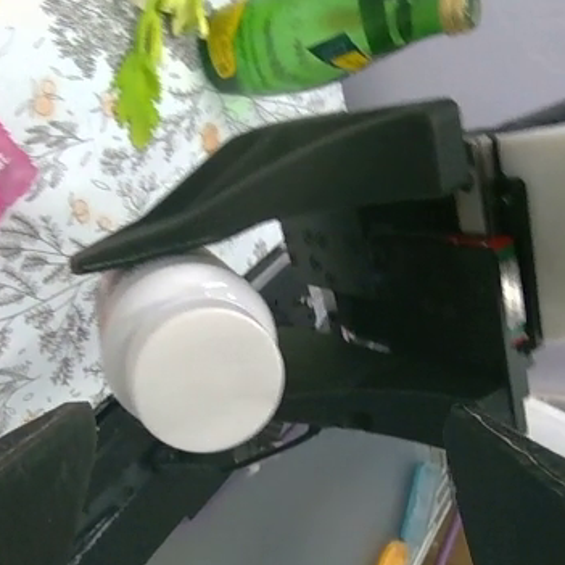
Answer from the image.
To be level with the dark green bottle @ (290, 39), the gripper must still advance 32.1 cm.
The horizontal offset in the image from the tool tip to the dark green bottle @ (290, 39) is 0.9 cm to the right.
The white pill bottle @ (193, 362) lies to the gripper's left.
